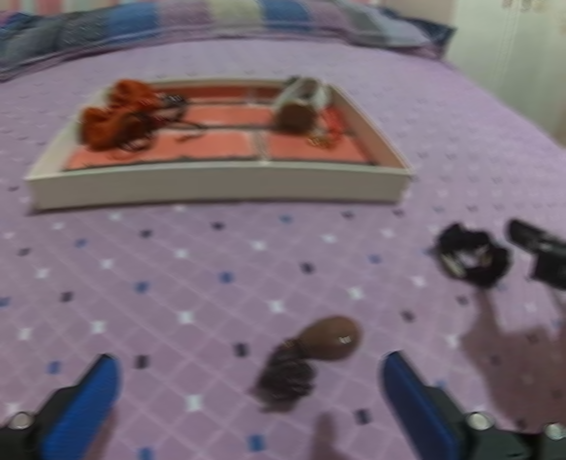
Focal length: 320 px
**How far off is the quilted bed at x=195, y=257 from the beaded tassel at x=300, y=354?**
~98mm

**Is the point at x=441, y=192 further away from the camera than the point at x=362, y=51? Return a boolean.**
false

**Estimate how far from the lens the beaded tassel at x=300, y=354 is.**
~144mm

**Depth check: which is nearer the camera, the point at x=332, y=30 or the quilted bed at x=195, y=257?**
the quilted bed at x=195, y=257

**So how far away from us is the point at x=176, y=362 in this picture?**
~147mm

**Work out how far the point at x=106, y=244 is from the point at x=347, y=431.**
~195mm

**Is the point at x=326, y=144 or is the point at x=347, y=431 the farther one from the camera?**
the point at x=326, y=144

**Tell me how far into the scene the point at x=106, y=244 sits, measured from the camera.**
~202mm

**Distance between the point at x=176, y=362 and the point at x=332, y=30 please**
~1126mm

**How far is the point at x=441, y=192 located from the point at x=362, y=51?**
~787mm

